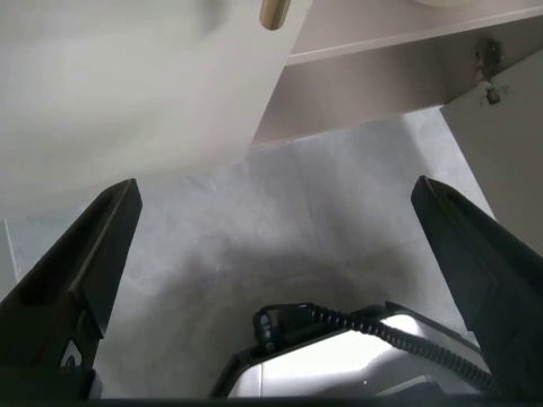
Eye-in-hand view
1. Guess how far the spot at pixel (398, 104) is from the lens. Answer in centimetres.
approx. 65.6 cm
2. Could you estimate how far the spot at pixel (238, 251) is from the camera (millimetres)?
approx. 694 mm
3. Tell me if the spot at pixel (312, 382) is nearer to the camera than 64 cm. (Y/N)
Y
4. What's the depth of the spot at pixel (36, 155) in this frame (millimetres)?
approx. 335 mm
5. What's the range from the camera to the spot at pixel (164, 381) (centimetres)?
approx. 66.2 cm
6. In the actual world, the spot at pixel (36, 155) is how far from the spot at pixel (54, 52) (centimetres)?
approx. 17.6 cm
